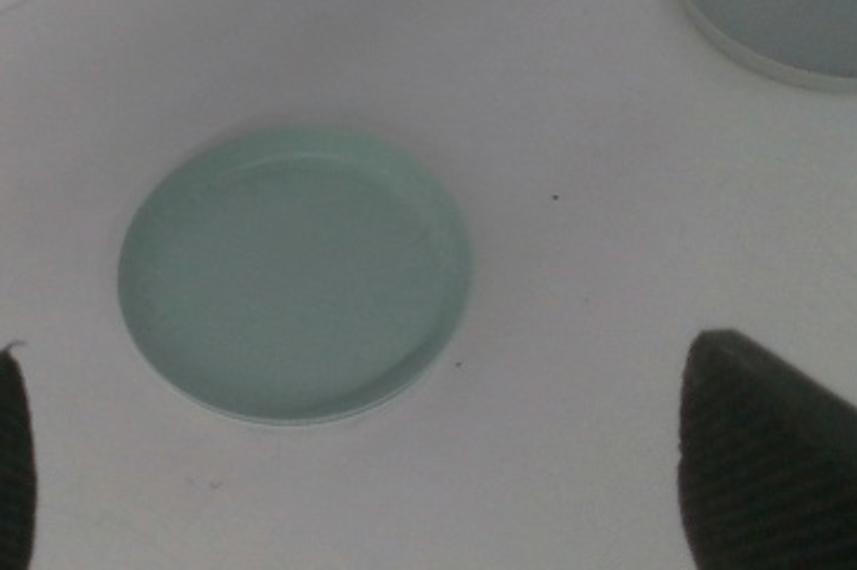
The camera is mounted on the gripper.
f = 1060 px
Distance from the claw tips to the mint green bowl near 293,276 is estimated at 0.450 m.
